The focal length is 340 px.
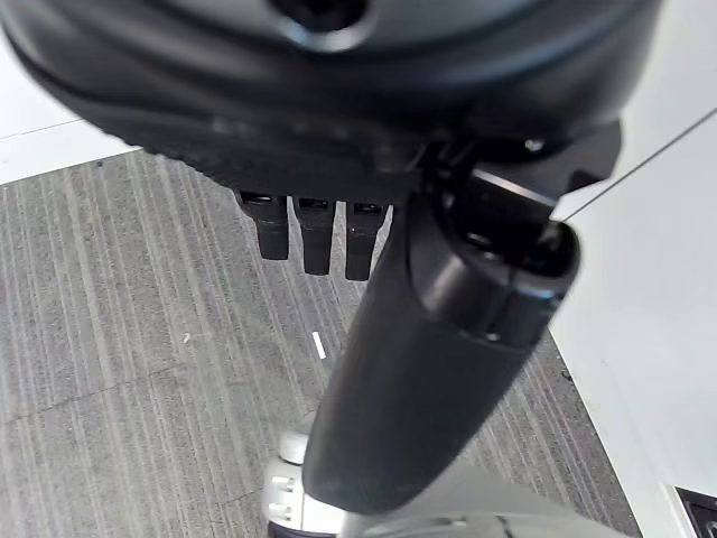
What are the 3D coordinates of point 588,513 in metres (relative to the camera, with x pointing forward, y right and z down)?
(0.572, 0.368, 0.395)

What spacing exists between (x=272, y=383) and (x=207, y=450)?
145 millimetres

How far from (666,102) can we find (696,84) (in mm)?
34

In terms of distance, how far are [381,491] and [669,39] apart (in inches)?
18.97

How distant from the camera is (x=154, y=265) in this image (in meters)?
0.62

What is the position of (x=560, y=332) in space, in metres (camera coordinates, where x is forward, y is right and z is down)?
(0.650, 0.361, 0.098)

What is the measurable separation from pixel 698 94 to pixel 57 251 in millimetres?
935

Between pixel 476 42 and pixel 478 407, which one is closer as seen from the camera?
pixel 476 42

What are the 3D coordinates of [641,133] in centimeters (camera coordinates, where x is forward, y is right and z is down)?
(39.3, 31.4, -17.2)

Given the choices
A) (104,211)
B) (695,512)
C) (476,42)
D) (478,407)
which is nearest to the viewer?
(476,42)

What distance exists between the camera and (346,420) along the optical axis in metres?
0.07

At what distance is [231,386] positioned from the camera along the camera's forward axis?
0.59 m

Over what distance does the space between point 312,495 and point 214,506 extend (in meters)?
0.60

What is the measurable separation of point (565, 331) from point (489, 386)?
2.256ft

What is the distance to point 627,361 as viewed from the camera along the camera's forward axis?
543 mm

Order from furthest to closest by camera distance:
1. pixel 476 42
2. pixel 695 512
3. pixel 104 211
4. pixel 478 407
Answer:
pixel 104 211 → pixel 695 512 → pixel 478 407 → pixel 476 42

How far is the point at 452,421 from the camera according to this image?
0.217 ft

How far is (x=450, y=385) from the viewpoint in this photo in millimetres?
61

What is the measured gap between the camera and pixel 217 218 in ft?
2.14

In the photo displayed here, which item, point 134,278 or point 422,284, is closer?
point 422,284

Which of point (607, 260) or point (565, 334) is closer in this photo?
point (607, 260)

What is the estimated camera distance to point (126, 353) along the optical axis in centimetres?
57.8

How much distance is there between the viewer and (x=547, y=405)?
0.61 meters
